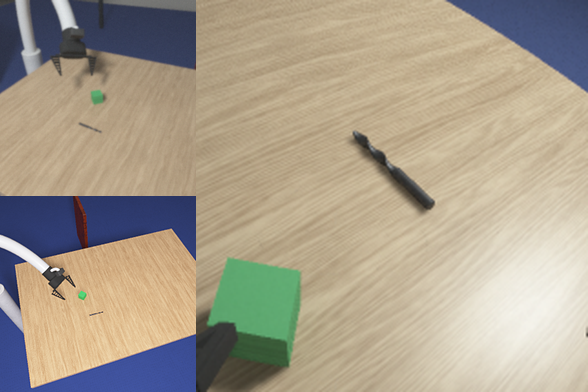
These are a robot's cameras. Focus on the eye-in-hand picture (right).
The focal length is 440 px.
The camera sees the surface at (488, 321) at a depth of 0.224 m.
From the viewpoint of this photo, the surface at (505, 194) is 0.291 m away.
From where the picture was taken, the surface at (583, 352) is about 0.219 m away.
